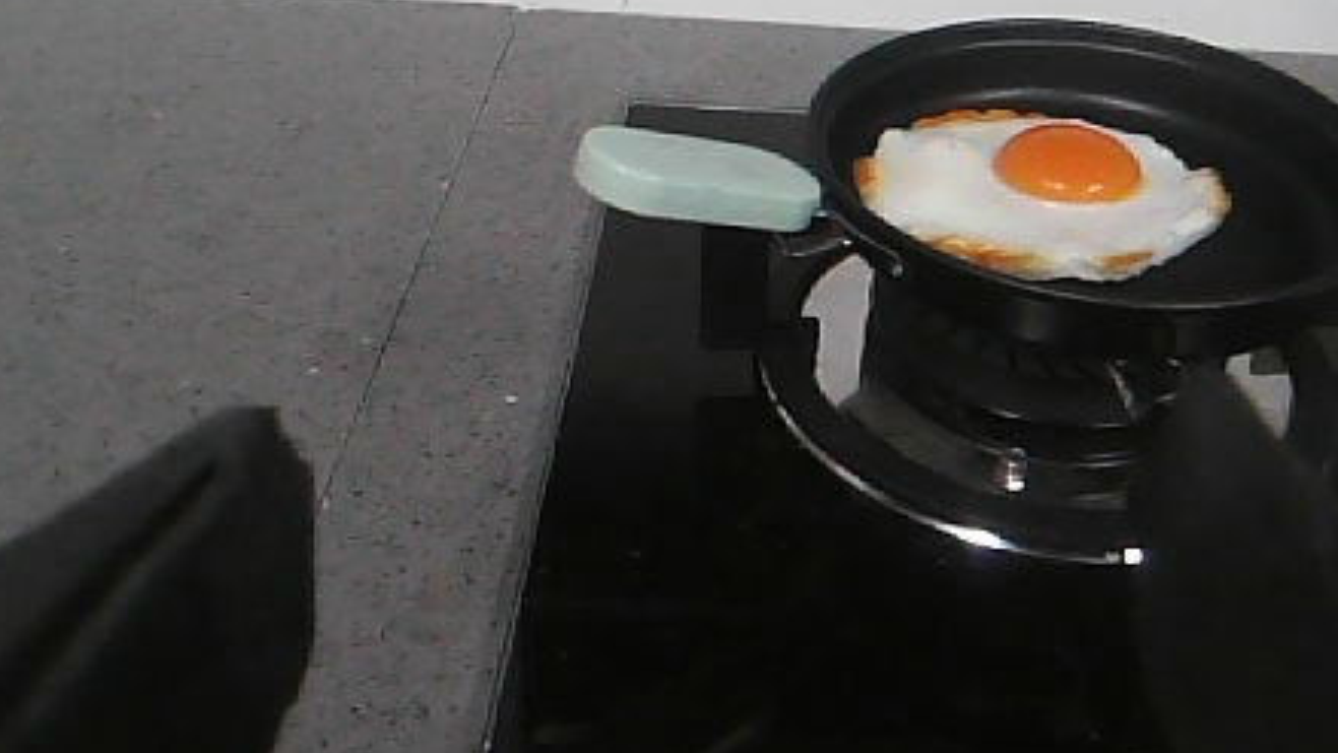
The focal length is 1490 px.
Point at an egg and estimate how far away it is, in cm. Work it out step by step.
Position in the image: (1037, 196)
Edge pixels: (858, 170), (1220, 222)
Span in pixels = √((1220 - 858)² + (222 - 170)²) = 366 px
Actual span ≈ 10.4 cm
Depth = focal length × actual span / span in pixels = 1490 × 10.4 / 366 = 42.3 cm
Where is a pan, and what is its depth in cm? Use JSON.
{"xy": [1299, 178], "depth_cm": 44.6}
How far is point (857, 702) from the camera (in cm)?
35.7
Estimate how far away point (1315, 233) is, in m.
0.421
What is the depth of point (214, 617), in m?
0.094
